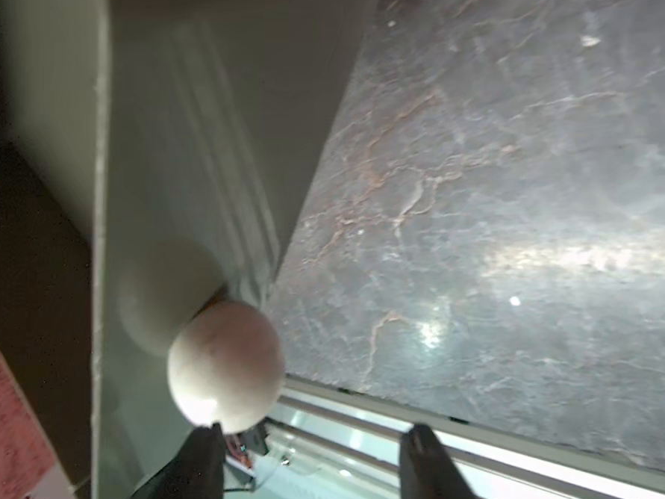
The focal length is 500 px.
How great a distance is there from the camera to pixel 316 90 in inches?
3.84

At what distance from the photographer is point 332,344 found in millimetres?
400

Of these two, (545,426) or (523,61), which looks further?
(545,426)

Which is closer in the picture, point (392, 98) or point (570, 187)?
point (570, 187)

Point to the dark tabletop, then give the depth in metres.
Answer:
(604, 198), 0.220 metres

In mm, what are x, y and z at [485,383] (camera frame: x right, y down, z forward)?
(87, 69, 309)

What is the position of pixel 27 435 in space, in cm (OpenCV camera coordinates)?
(-45.2, 25.0, 76.2)

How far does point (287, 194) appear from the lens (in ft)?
0.387

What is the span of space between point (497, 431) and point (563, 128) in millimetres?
176

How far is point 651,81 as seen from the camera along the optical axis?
0.624 feet

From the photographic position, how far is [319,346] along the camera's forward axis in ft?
1.354

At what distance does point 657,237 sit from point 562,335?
0.068 m

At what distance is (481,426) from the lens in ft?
1.070

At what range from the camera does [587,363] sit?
25.9 centimetres

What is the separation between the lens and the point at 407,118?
0.271 m

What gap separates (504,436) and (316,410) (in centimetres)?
17.7

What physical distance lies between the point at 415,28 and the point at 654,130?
0.113 m

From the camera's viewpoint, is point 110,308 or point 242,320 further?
point 242,320
